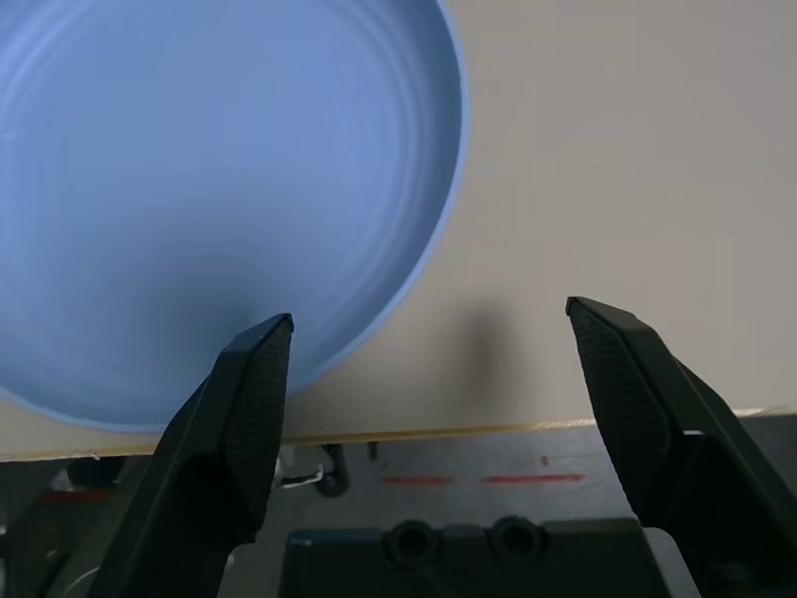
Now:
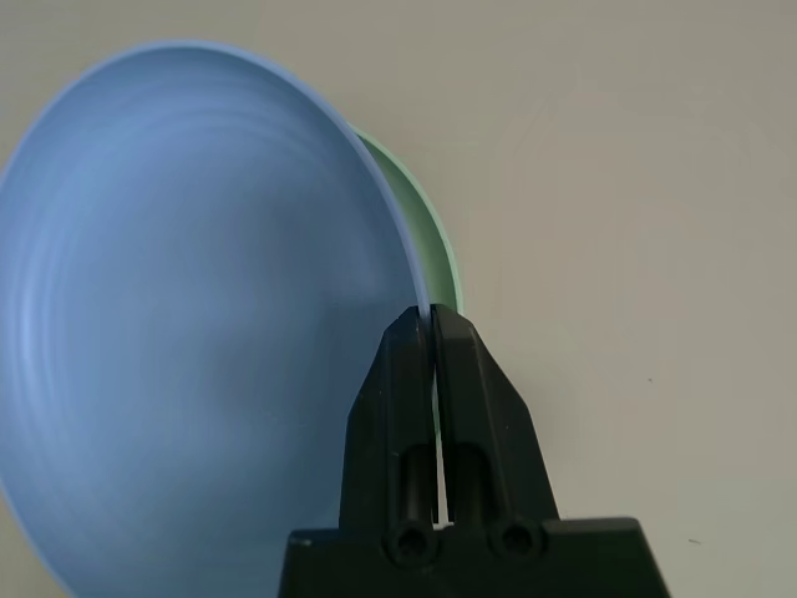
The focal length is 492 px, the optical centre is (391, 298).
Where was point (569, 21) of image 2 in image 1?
out of view
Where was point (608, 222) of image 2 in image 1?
out of view
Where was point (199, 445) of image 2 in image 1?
out of view
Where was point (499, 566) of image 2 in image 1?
on the gripper
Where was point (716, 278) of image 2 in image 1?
out of view
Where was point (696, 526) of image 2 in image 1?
out of view
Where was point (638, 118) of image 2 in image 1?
out of view
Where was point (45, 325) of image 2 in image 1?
out of view
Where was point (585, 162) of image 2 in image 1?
out of view
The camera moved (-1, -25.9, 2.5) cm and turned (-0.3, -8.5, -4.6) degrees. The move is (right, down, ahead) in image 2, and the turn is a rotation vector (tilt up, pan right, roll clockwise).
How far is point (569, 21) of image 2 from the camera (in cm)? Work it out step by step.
Same point in image 1: out of view, so can't triangulate
Depth by eye ≈ 20.7 cm
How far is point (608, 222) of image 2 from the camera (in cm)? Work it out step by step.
Same point in image 1: out of view, so can't triangulate
Depth by eye ≈ 19.0 cm
